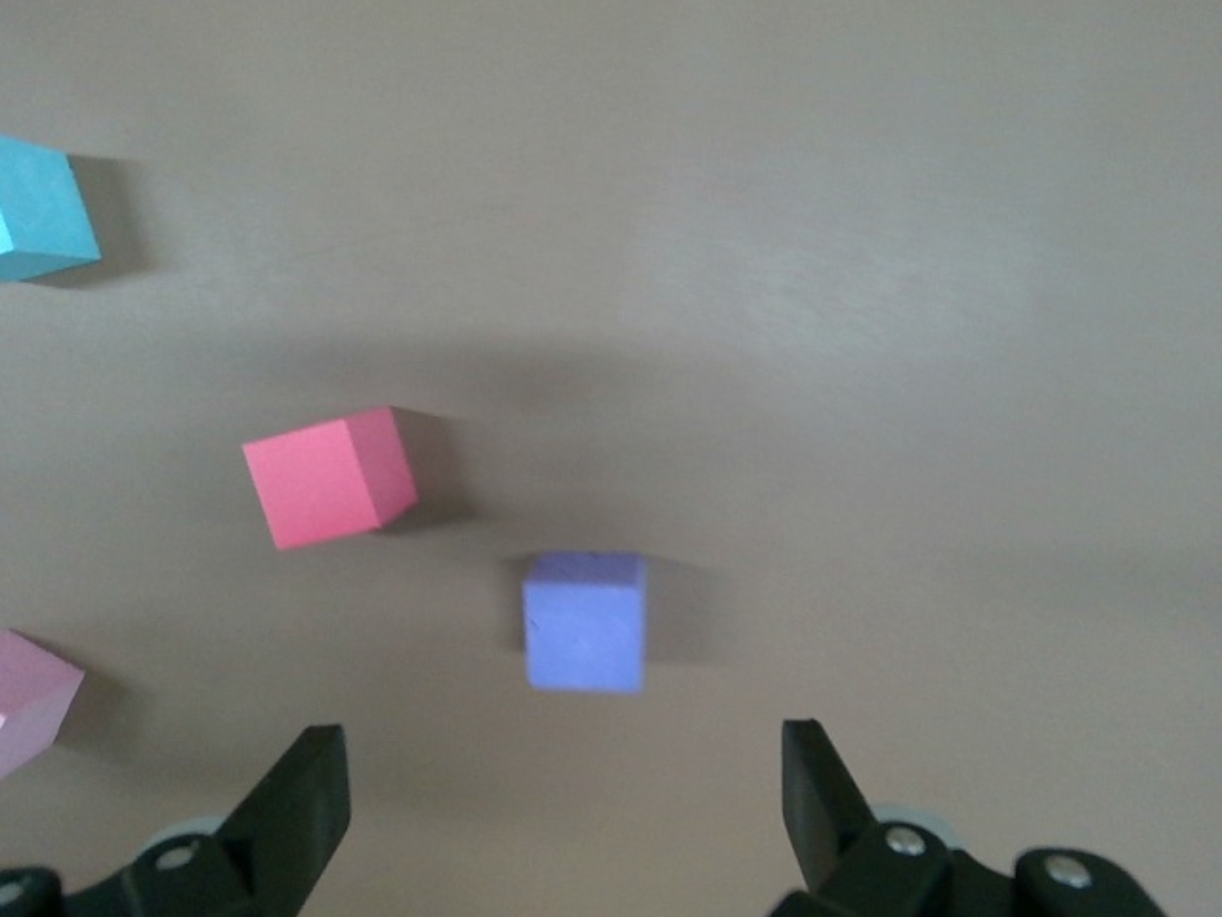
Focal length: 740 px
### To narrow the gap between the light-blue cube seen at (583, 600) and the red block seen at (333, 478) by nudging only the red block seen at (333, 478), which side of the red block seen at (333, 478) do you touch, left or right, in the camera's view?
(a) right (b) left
b

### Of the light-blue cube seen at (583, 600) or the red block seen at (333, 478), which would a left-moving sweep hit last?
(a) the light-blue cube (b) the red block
b

